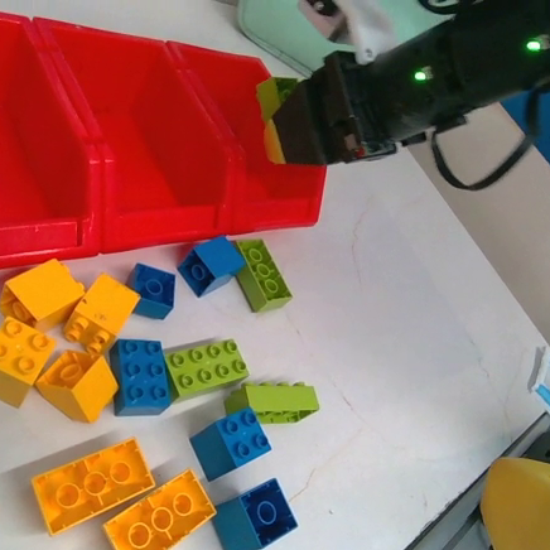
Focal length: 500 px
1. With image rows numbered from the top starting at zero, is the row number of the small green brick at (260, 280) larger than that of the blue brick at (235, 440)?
No.
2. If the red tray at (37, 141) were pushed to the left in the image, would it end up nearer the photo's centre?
No.
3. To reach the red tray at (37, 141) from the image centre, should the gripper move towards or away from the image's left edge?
Towards.
